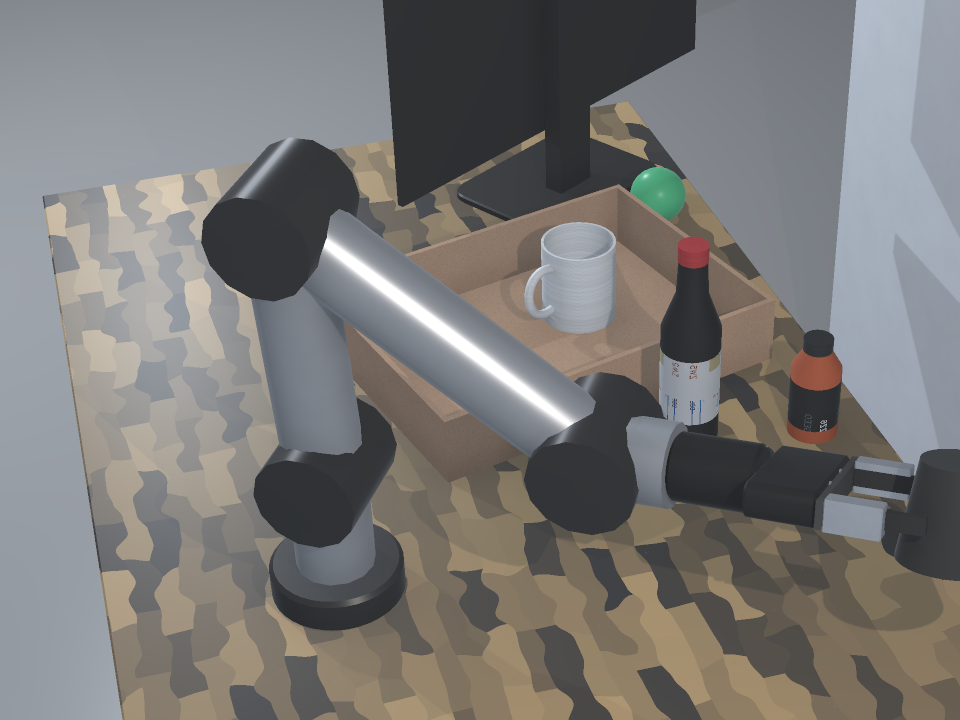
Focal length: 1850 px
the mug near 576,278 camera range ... 6.6 ft
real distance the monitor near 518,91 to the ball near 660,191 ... 0.7 ft
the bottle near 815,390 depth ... 6.0 ft
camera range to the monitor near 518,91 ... 7.2 ft
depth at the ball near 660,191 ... 7.2 ft
